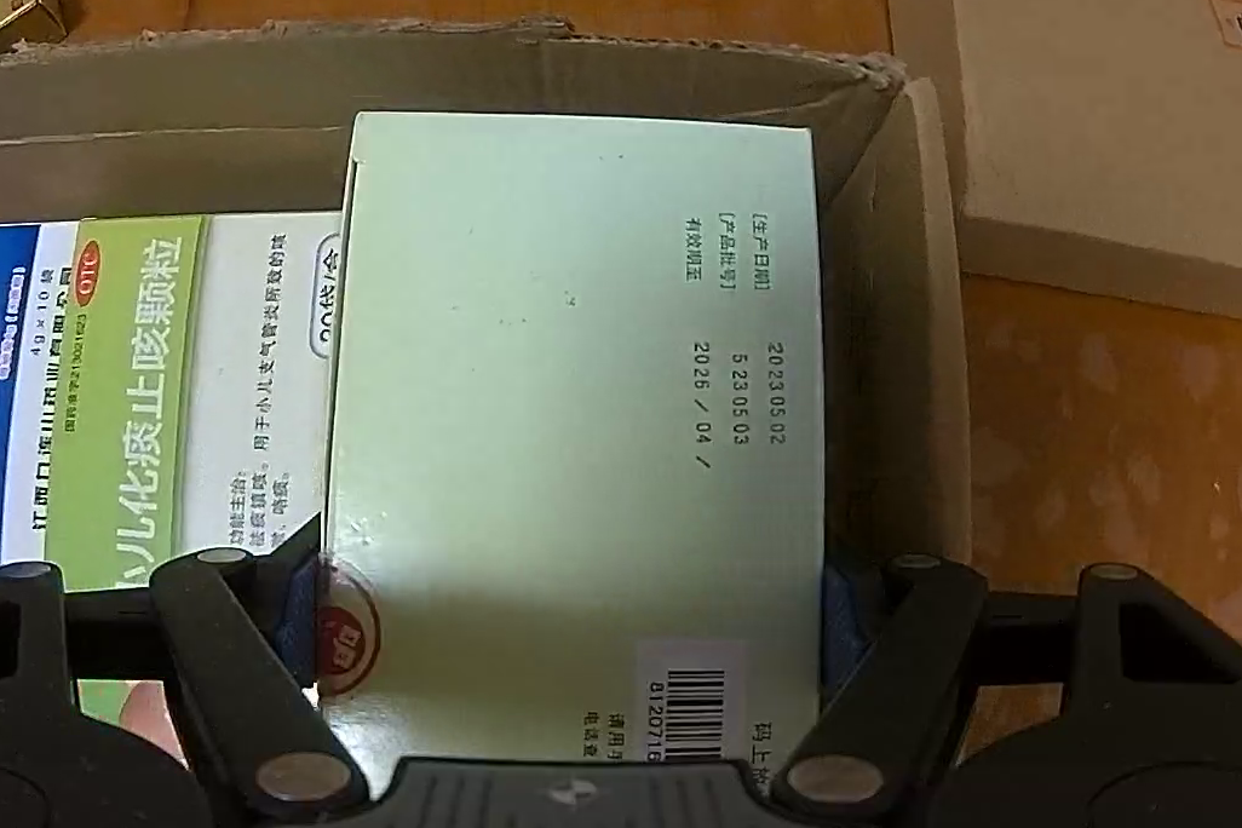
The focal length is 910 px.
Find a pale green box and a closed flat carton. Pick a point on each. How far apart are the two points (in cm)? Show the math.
Pale green box: at (580, 349), depth ≈ 11.5 cm
Closed flat carton: at (1197, 22), depth ≈ 22.5 cm
Difference in the image plane ≈ 22.0 cm
Depth difference = 22.5 − 11.5 = 11.0 cm
Straight-line distance = √(difference in the image plane² + depth difference²) = √(22.0² + 11.0²) = 24.6 cm
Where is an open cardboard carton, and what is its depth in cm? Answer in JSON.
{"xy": [314, 58], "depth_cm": 13.1}
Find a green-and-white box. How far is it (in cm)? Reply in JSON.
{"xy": [168, 397], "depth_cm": 19.1}
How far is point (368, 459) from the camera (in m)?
0.112
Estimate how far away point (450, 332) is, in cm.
11.5
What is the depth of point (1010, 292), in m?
0.241
